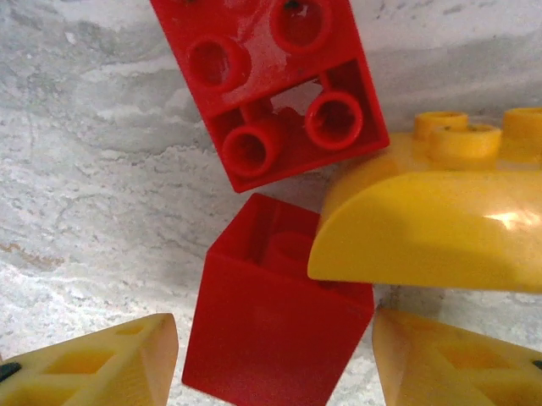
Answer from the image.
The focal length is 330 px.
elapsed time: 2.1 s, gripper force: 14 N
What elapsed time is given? The elapsed time given is 2.1 s.
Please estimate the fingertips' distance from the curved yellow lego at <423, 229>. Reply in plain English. Distance from the fingertips to the curved yellow lego at <423, 229>: 5.9 centimeters.
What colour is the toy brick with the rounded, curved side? The brick with the curved side is yellow.
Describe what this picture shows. Two red toy bricks and a curved yellow one lie on a grey and white marbled surface, with a gripper's yellow-orange fingers reaching in from the bottom.
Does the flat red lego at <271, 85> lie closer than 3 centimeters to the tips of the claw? nope
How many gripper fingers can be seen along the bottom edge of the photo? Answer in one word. Two
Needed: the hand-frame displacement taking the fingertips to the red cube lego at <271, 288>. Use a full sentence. For the jaws to reach the red cube lego at <271, 288>, they need to travel 0.1 centimeters left, 3.2 centimeters up and 2.2 centimeters back.
